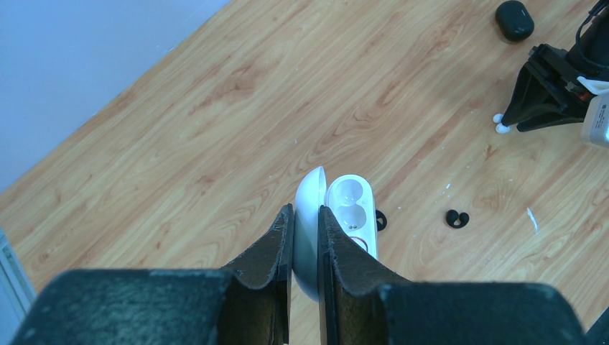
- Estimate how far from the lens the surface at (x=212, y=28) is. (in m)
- 0.549 m.
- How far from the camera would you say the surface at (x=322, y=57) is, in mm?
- 498 mm.
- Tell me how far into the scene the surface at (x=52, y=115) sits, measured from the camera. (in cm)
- 48.3 cm.
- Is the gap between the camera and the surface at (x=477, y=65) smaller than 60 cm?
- Yes.
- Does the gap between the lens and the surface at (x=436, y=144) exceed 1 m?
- No.
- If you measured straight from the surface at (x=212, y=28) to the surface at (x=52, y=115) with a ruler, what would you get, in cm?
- 29.3 cm.
